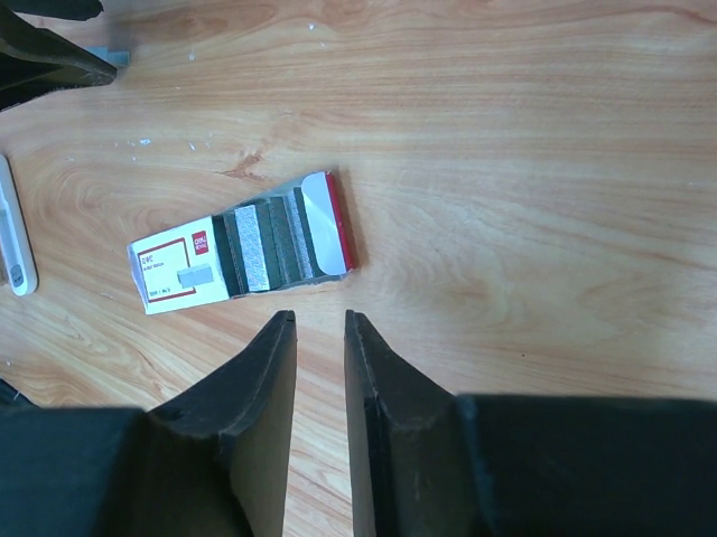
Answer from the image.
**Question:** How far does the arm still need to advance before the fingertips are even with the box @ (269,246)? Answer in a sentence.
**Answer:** Along the tool axis, the box sits beyond the tool tip by 0.051 metres.

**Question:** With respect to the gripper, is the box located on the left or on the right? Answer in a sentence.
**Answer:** The side of the gripper that the box is on is the left.

